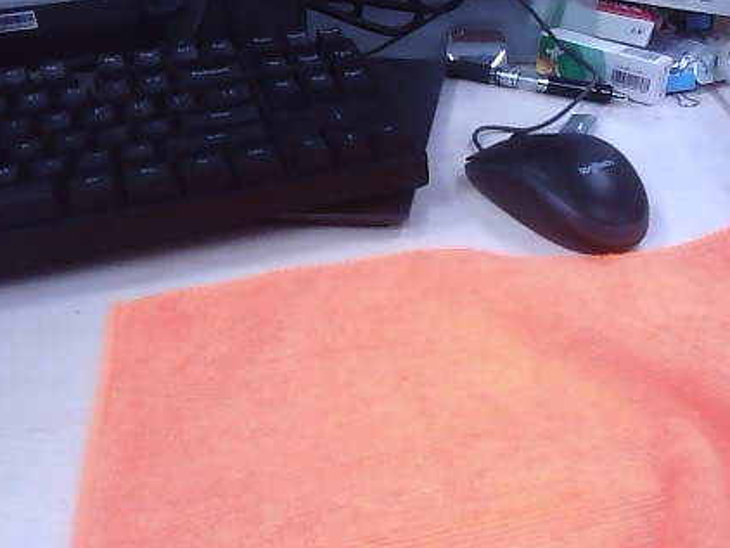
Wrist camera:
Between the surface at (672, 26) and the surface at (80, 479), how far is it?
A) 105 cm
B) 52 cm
B

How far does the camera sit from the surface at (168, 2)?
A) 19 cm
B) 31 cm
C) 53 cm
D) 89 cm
C

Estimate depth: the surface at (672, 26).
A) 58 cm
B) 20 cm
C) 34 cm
A

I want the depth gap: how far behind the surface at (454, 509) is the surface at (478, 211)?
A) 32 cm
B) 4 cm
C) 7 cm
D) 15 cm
D

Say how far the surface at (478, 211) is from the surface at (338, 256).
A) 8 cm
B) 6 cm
A

